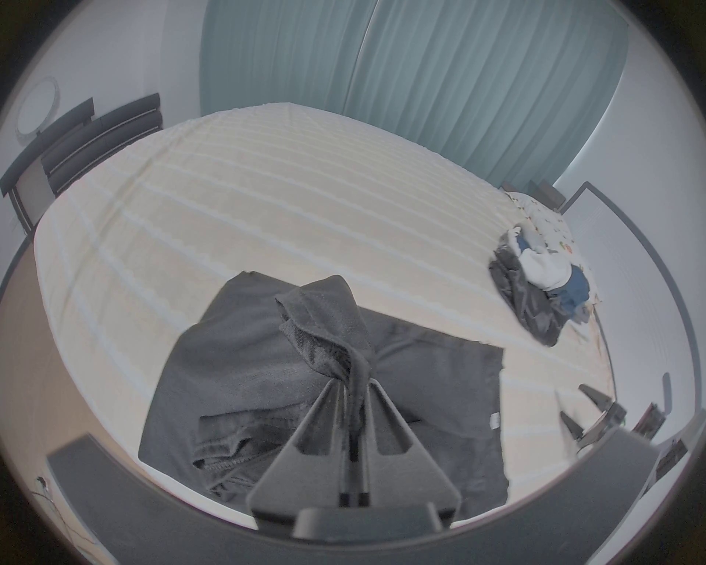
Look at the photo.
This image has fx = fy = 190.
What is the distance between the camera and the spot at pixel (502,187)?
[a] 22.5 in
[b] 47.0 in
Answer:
[b]
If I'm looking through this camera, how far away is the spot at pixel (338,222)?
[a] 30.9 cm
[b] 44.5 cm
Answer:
[a]
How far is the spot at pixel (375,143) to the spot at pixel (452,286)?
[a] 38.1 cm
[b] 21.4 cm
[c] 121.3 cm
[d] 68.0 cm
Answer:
[d]
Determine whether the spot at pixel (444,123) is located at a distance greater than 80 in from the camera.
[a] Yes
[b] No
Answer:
[b]
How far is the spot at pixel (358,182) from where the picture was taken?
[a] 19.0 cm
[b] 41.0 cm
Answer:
[b]
